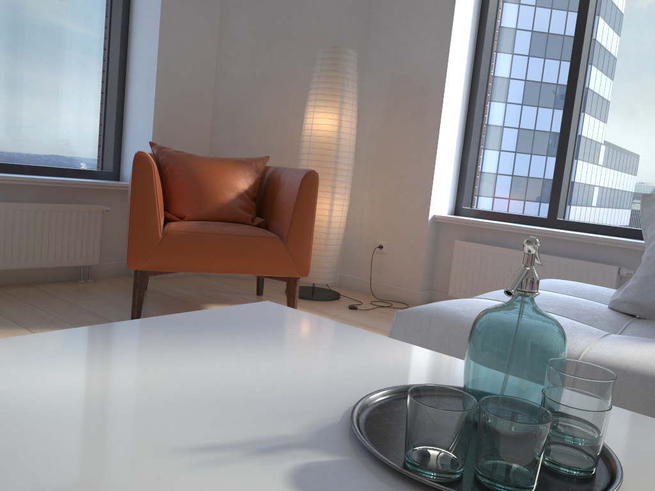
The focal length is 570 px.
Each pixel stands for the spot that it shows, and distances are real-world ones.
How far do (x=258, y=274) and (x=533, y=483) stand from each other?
2.23m

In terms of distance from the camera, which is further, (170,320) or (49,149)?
(49,149)

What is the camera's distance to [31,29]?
3321mm

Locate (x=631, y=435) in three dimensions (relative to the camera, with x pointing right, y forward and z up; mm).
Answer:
(427, 798, -267)

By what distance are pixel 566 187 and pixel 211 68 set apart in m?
2.40

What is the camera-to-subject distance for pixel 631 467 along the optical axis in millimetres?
699

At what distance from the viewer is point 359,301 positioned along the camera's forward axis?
362cm

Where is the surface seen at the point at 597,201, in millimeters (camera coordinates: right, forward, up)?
(1620, 3401, 267)

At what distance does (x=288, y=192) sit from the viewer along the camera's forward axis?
9.39 feet

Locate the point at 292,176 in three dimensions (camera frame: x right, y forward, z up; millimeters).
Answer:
(-179, 2909, 356)

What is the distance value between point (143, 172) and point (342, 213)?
4.49ft

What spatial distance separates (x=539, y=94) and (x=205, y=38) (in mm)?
2185

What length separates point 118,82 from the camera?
12.0 feet

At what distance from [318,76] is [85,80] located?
1.50 metres

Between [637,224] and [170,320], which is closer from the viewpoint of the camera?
[170,320]

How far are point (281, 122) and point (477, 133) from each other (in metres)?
1.33

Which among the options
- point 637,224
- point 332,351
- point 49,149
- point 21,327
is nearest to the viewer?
point 332,351

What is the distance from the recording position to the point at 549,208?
3.46 metres

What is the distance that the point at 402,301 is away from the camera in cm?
372

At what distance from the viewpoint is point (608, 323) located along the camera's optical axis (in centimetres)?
171

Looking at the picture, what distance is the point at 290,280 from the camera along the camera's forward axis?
2.86 m

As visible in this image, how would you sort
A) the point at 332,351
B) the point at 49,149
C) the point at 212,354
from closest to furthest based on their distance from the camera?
the point at 212,354 < the point at 332,351 < the point at 49,149

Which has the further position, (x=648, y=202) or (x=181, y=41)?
(x=181, y=41)
